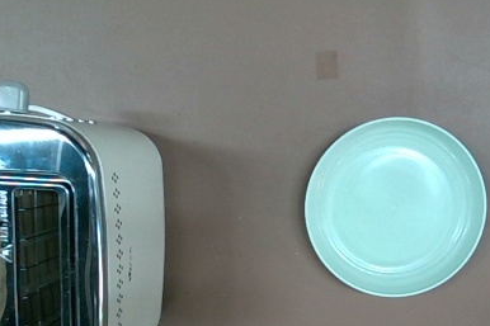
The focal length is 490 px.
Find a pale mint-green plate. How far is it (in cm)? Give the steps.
Position in the image: (394, 208)
Edge pixels: (305, 207), (486, 207)
Size in the image = 486 - 305 = 181 px
Real size ≈ 19.9 cm
Distance from the camera = focal length × real size / size in the image = 490 × 19.9 / 181 = 53.9 cm
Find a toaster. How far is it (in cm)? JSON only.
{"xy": [128, 242], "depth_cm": 43.8}
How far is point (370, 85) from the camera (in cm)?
54.2
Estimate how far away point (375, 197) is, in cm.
55.1
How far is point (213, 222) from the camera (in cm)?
56.6
